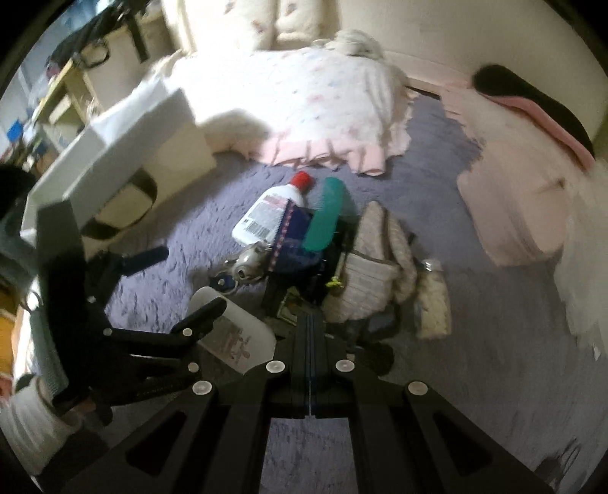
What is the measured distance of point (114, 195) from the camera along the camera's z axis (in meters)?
0.230

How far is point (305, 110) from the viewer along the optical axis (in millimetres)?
325

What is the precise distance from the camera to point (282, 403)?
6.7 centimetres

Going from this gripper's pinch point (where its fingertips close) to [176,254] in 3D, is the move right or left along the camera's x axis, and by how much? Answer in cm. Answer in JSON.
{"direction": "left", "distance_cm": 16.8}

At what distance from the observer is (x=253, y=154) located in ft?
1.130

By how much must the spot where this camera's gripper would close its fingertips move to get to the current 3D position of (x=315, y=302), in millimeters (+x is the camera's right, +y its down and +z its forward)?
(8, 4, 88)

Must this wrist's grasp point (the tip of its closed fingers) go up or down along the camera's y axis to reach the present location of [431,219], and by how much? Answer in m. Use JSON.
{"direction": "up", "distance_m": 0.087}

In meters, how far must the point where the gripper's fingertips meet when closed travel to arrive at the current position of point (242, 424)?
0.081

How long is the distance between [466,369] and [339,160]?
1.031ft

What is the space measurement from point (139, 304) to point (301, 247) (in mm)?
221

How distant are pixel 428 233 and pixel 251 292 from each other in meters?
0.222

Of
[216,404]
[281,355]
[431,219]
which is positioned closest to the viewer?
[216,404]

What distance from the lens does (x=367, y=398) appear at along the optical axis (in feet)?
0.203

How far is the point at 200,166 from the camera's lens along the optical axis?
0.309m

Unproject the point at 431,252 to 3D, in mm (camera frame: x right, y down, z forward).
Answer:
(151, -8, 249)

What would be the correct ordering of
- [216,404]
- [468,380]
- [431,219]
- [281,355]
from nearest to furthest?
1. [216,404]
2. [281,355]
3. [468,380]
4. [431,219]

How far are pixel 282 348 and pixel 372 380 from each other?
42mm

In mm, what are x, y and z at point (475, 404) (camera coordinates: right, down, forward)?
(186, 160, 165)

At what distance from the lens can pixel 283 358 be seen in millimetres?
89

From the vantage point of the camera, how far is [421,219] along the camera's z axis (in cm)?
26.9

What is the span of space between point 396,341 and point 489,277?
0.152 meters

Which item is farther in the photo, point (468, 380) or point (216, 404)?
point (468, 380)

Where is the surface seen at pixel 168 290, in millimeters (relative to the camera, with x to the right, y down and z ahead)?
(-167, 38, 248)

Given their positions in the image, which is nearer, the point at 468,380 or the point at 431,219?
the point at 468,380

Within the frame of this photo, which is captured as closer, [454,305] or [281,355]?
[281,355]

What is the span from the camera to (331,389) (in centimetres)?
7.4

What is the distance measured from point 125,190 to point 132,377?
10.26 inches
